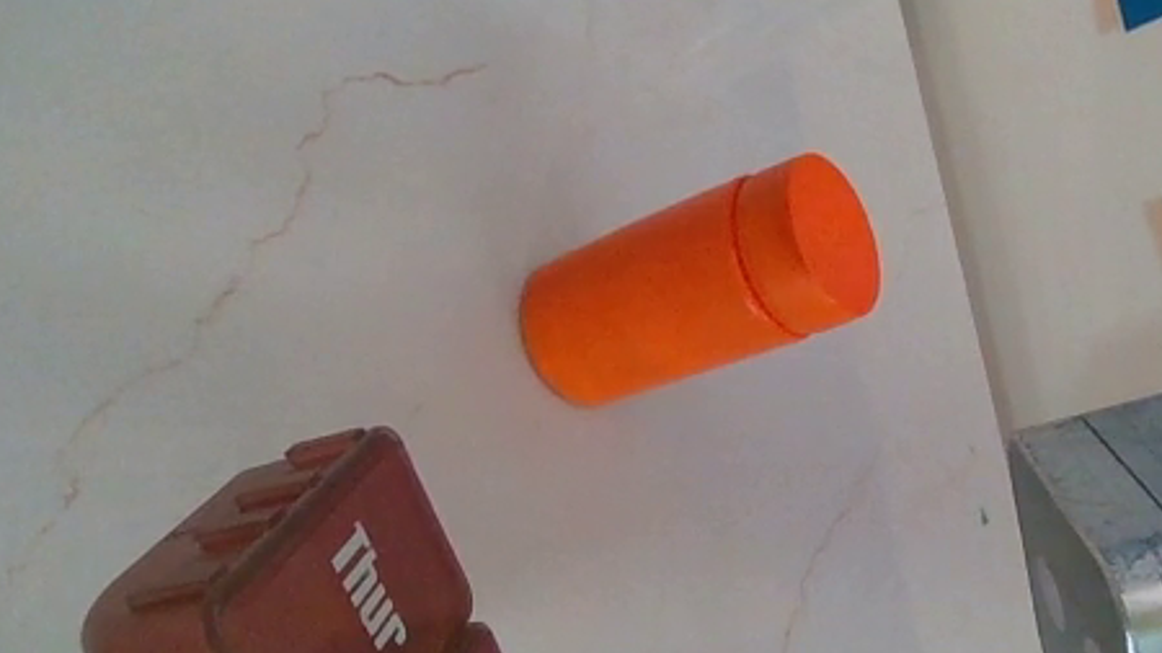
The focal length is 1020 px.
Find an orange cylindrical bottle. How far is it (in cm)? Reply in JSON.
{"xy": [698, 280], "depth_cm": 29.4}
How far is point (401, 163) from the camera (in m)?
0.311
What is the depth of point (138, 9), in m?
0.254
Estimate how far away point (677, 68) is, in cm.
45.0
